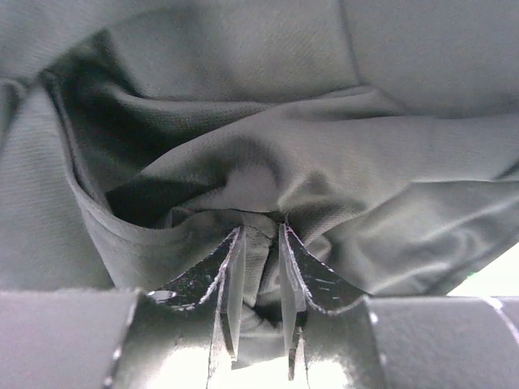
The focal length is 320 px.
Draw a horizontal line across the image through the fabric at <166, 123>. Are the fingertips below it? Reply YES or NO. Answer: YES.
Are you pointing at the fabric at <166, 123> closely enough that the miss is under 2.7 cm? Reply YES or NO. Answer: NO.
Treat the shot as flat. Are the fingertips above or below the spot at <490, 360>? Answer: Above.
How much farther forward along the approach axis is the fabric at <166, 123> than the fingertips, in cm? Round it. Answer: 3
